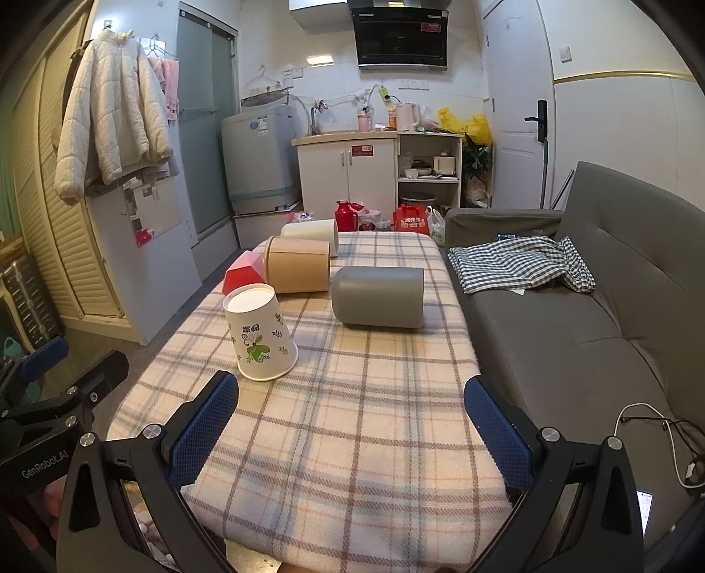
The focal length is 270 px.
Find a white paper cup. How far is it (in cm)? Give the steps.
Position in the image: (268, 353)
Endpoints: (239, 287), (276, 378)
Size in pixels = sqrt((276 - 239)^2 + (378 - 287)^2) = 98 px
Real size ≈ 10.0 cm
Depth = focal length * real size / size in pixels = 270 * 10.0 / 98 = 27.6 cm
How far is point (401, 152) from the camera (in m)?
1.88
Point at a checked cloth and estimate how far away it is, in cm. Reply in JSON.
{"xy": [525, 261], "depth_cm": 79.0}
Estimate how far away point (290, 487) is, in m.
0.17
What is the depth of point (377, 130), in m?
1.73
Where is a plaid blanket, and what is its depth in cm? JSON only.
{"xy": [356, 462], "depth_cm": 18.4}
